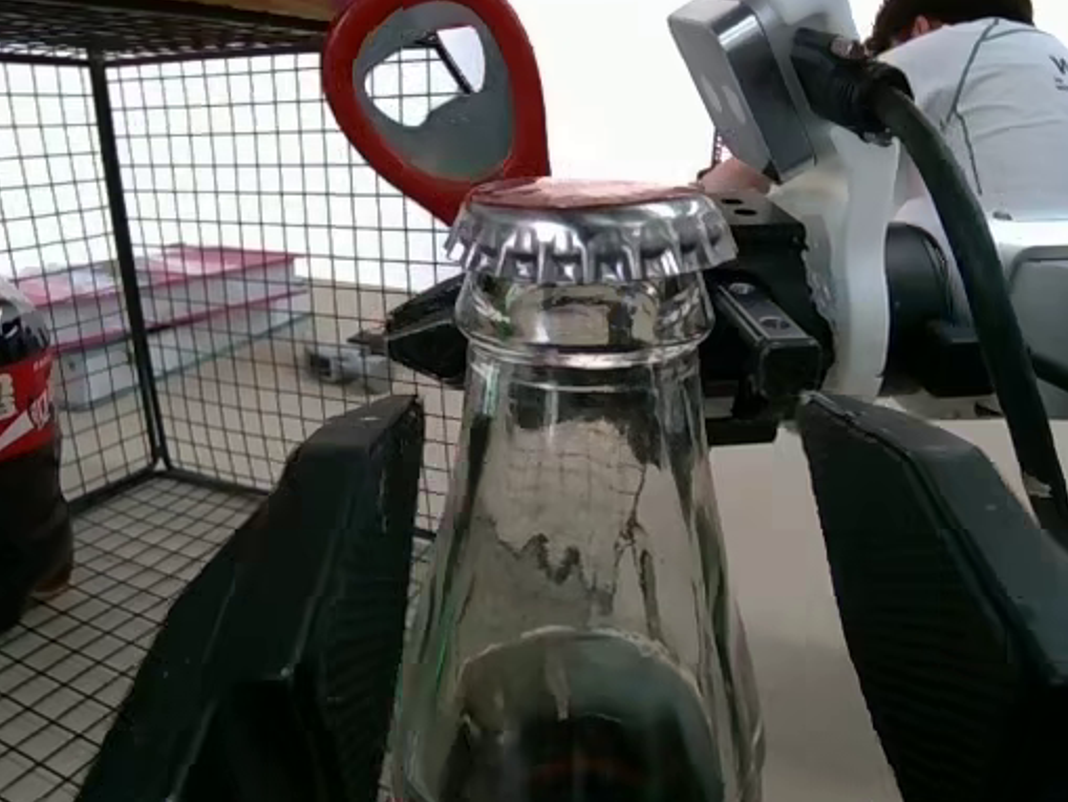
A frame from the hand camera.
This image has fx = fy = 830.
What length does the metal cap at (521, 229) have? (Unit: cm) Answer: 3.4
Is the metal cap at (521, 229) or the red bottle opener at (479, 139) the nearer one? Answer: metal cap
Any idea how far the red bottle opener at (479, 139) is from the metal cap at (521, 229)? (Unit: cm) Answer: 9.6
